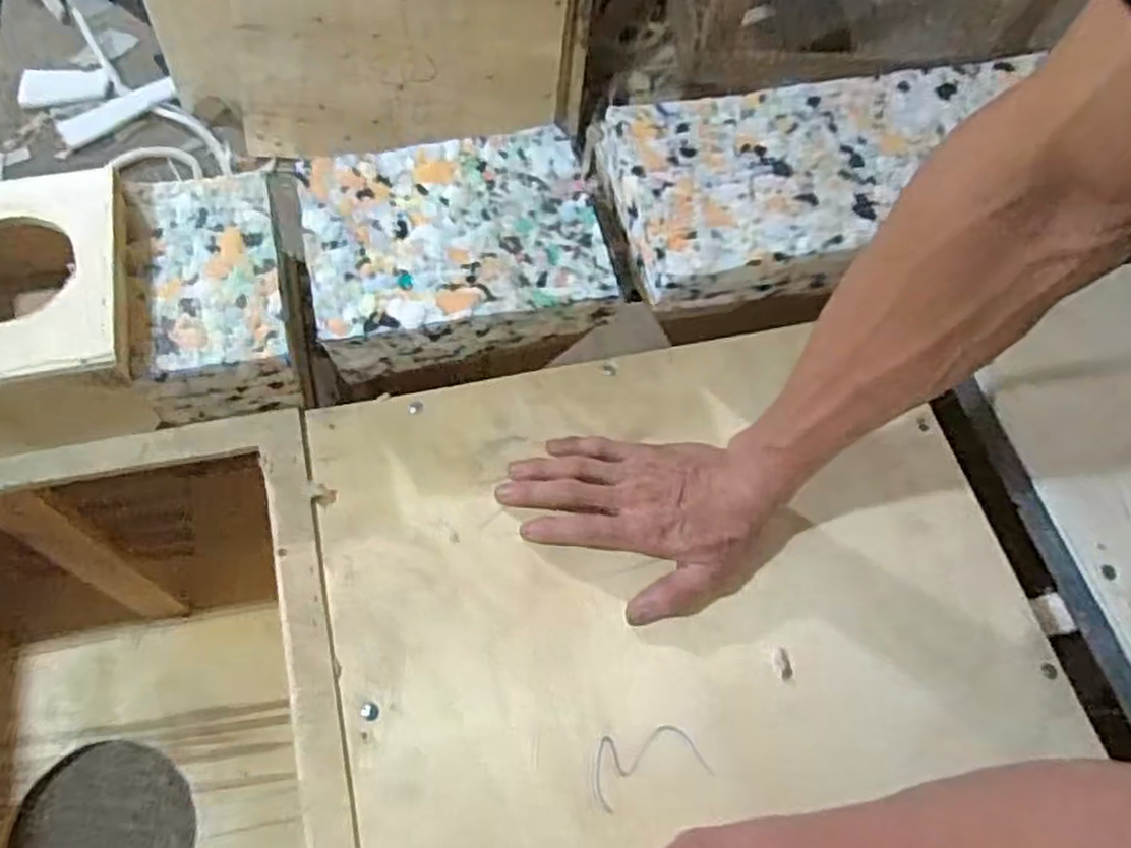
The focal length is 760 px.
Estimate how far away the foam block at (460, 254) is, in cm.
60.0
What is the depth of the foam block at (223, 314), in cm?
56.5
